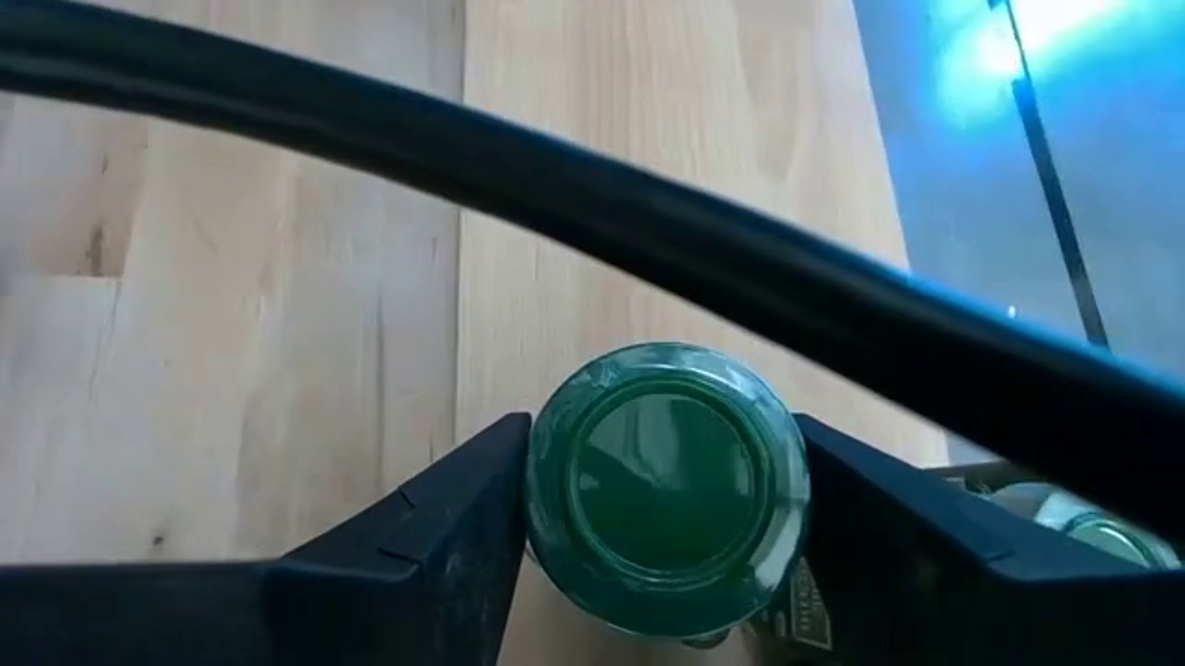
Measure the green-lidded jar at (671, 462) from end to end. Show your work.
Real size ≈ 4.3 cm
Edge pixels: (638, 633), (695, 346)
Size in pixels = √((695 - 638)² + (633 - 346)²) = 293 px
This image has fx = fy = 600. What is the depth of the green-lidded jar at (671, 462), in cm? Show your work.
Depth = focal length × real size / size in pixels = 600 × 4.3 / 293 = 8.8 cm
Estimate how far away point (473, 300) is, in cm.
20.5
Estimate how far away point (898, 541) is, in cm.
7.0
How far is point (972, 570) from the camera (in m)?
0.06
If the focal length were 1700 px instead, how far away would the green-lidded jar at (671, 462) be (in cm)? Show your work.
Depth = focal length × real size / size in pixels = 1700 × 4.3 / 293 = 24.9 cm
